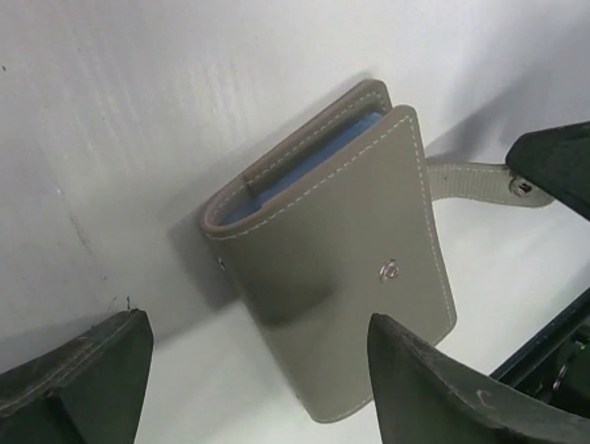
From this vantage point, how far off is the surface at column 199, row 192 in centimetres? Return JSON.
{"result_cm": 14.6}
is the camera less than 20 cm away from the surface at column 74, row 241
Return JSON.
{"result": true}
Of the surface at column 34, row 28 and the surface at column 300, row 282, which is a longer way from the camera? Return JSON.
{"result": "surface at column 300, row 282"}
